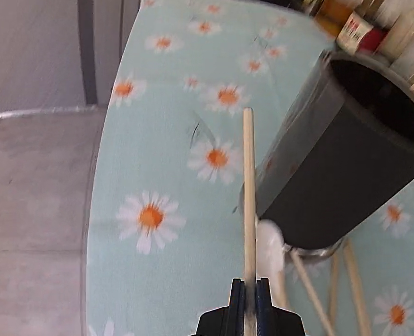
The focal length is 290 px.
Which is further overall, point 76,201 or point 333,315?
point 76,201

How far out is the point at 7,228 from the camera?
3.493 ft

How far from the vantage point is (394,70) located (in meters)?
0.449

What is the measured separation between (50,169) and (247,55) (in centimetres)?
116.5

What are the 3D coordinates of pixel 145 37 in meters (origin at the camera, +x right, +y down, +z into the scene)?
(-0.106, -0.215, 0.440)

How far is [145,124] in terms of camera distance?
12.80 inches

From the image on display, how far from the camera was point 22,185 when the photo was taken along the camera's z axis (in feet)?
3.924

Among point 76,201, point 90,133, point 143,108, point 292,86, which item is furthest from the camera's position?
point 90,133

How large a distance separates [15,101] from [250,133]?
1642mm

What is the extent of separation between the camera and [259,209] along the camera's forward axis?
0.839 feet

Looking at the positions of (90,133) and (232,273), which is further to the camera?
(90,133)

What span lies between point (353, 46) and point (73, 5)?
108.5 centimetres

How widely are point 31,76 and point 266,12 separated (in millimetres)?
1222

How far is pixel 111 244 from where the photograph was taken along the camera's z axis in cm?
23.8

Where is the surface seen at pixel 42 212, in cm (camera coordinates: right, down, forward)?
(-73.9, 16.4, 113.9)

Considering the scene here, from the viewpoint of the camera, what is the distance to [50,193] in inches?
47.12

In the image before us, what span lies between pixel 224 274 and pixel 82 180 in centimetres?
118.4

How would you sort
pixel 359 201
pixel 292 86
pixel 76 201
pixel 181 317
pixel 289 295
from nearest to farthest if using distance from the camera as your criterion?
pixel 359 201
pixel 181 317
pixel 289 295
pixel 292 86
pixel 76 201

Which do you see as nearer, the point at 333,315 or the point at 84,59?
the point at 333,315

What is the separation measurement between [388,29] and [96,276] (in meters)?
0.631

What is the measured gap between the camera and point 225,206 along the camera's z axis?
0.916 ft

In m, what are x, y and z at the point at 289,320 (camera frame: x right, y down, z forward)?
(0.026, 0.049, 0.083)

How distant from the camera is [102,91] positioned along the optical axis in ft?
4.656
